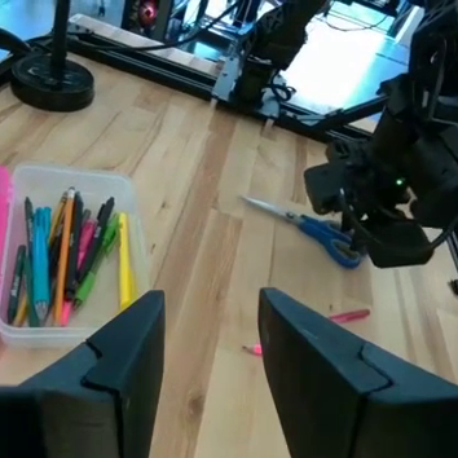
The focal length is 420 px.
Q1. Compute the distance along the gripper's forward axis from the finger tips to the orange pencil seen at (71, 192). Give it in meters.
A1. approximately 0.369 meters

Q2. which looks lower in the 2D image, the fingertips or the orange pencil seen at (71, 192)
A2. the fingertips

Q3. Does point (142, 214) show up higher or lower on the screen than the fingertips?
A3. higher

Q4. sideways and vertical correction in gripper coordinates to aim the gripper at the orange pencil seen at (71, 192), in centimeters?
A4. left: 13.0 centimeters and down: 5.9 centimeters

